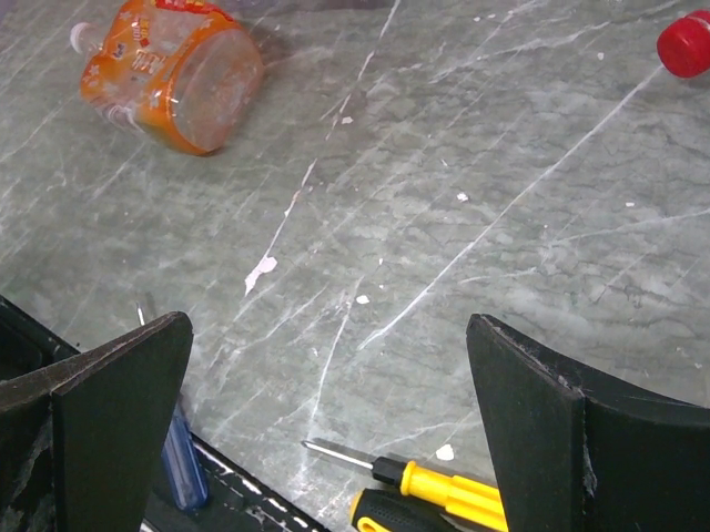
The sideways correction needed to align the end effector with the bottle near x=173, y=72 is 5 inches to the left.
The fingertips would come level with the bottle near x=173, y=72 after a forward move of 10 inches.
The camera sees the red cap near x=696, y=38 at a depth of 10 inches.
